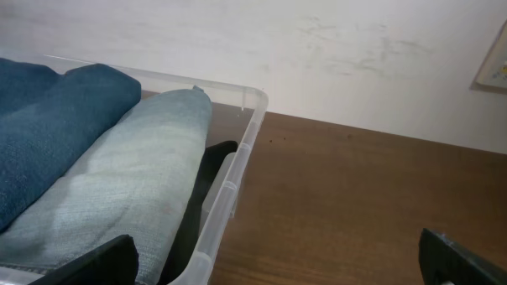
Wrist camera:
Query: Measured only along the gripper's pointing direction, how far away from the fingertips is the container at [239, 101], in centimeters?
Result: The container at [239, 101]: 26.6 cm.
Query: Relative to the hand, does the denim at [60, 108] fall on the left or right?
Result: For the denim at [60, 108], it's left.
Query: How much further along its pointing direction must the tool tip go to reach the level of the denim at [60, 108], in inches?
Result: Estimated 6.5 in.
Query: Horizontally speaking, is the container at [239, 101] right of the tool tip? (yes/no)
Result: no
